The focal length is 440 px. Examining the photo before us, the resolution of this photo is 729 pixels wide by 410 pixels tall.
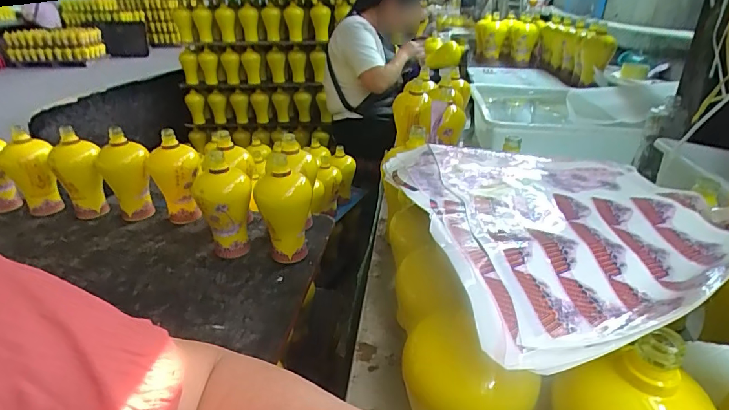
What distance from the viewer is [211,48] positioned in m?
1.983

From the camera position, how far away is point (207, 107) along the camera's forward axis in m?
2.221

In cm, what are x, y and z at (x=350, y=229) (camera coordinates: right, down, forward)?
(-5.3, 9.3, 170.4)

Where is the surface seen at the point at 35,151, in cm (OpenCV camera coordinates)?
(-70.6, -11.6, 95.1)

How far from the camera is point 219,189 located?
0.834 m

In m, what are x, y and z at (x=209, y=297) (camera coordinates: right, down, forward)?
(-0.272, 0.162, 0.776)

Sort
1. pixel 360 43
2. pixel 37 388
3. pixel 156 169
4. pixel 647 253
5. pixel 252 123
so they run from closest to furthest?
1. pixel 37 388
2. pixel 647 253
3. pixel 156 169
4. pixel 360 43
5. pixel 252 123

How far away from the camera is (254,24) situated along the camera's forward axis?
5.846 feet

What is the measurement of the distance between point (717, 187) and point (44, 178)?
1201 millimetres

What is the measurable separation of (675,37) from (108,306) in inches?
64.92

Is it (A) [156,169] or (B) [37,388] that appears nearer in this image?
(B) [37,388]

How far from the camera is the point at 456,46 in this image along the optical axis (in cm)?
130.6

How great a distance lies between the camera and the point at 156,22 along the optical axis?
1.697 m

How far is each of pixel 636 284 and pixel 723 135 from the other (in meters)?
0.568

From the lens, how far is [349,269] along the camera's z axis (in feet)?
5.660

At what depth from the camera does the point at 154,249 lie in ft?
2.997

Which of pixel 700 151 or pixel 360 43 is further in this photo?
pixel 360 43

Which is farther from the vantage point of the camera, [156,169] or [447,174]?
[156,169]

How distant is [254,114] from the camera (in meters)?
2.188

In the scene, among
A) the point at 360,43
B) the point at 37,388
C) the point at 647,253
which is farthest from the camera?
the point at 360,43

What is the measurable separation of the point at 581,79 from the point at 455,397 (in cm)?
136.9

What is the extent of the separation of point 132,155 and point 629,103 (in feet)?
3.709

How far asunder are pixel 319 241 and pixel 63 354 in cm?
72.6
